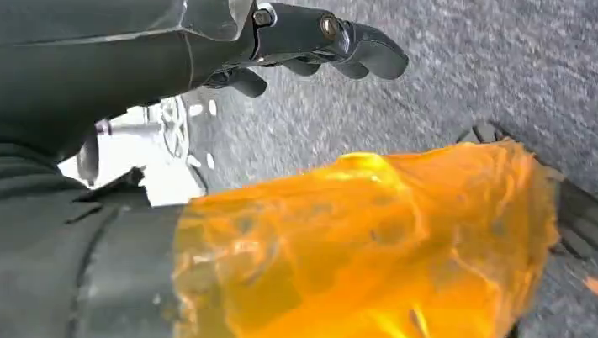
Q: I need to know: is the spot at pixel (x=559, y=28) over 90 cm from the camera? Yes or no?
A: No.
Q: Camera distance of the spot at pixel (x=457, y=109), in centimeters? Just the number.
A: 51.6
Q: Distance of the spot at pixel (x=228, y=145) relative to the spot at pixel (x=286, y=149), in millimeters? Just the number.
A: 247
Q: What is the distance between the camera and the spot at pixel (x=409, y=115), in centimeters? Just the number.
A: 58.0
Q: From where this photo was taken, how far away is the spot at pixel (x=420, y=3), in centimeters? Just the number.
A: 52.0
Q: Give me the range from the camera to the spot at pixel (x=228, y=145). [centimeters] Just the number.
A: 101.7
